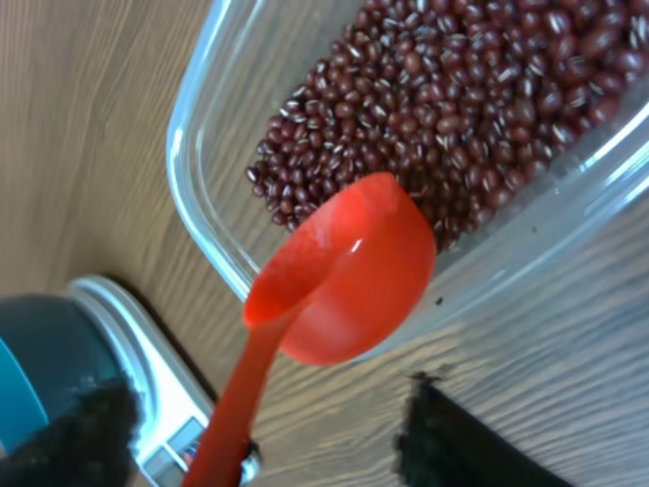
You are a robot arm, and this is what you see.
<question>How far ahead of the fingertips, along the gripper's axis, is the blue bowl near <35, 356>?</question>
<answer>In the gripper's forward direction, the gap from the tips to the blue bowl near <35, 356> measures 15.4 cm.</answer>
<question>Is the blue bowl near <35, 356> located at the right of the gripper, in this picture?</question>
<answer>Nope</answer>
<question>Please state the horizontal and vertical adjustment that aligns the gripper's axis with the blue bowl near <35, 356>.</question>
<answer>The in-plane displacement from the gripper axis to the blue bowl near <35, 356> amounts to 15.8 cm to the left and 11.5 cm down.</answer>
